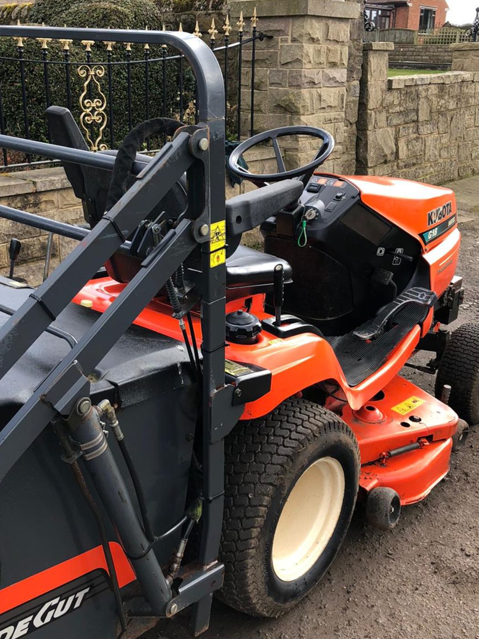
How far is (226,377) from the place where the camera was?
1932 millimetres

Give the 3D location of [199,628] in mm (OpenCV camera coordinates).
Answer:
(-115, 879, 2039)

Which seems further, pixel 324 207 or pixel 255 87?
pixel 255 87

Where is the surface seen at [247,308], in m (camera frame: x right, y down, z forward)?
(0.03, -0.04, 2.54)

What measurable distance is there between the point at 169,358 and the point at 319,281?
1.58 metres

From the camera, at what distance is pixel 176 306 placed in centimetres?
182

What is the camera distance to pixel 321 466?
2.39 m

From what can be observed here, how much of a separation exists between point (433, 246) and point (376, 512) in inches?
55.1

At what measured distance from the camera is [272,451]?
211 centimetres

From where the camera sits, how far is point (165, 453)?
185 centimetres

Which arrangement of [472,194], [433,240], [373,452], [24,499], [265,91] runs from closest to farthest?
[24,499], [373,452], [433,240], [265,91], [472,194]

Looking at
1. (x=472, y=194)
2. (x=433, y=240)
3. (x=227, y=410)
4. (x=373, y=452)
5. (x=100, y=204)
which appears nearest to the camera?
(x=227, y=410)

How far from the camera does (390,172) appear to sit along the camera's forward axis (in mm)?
8578

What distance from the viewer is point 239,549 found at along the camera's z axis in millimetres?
2062

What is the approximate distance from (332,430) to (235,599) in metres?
0.59

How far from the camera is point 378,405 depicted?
317 centimetres

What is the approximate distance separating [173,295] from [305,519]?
3.44ft

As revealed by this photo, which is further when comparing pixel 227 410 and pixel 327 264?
pixel 327 264

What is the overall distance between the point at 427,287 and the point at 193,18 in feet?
18.5

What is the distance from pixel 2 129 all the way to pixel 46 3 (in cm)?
515

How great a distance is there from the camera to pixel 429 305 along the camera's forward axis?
326cm

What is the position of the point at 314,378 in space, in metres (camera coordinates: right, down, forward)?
(0.24, 0.19, 2.34)
